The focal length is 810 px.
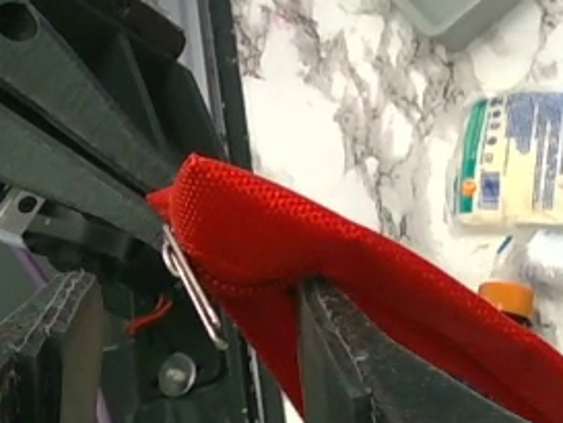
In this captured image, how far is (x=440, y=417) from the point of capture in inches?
3.15

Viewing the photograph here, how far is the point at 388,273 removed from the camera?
138mm

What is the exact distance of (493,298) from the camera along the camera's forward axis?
436 millimetres

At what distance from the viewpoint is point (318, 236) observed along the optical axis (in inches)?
5.22

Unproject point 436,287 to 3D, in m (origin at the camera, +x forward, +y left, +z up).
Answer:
(0.141, -0.026, -0.013)

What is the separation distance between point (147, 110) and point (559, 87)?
1.211 ft

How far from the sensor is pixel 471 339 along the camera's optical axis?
0.486 ft

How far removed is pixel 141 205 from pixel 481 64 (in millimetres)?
402

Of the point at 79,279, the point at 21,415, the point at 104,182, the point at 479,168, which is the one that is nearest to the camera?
the point at 21,415

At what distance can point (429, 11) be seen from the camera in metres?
0.564

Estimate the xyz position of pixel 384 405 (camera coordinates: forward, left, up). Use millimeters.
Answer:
(83, -10, -20)

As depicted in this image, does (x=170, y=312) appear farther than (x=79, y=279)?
Yes

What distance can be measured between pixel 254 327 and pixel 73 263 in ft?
1.192

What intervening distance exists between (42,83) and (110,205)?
0.030 metres

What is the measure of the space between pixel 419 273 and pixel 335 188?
0.417m

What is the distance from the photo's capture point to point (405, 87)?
556 mm

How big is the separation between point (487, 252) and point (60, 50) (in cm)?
35.9

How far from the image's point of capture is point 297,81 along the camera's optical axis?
1.997 ft

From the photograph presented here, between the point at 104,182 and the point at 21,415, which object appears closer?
the point at 21,415

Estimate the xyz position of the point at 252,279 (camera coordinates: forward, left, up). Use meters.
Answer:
(0.138, 0.005, -0.011)

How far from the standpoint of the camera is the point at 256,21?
2.149 feet

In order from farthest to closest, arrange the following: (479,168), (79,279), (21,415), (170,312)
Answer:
(170,312)
(479,168)
(79,279)
(21,415)

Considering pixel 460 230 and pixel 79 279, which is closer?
pixel 79 279
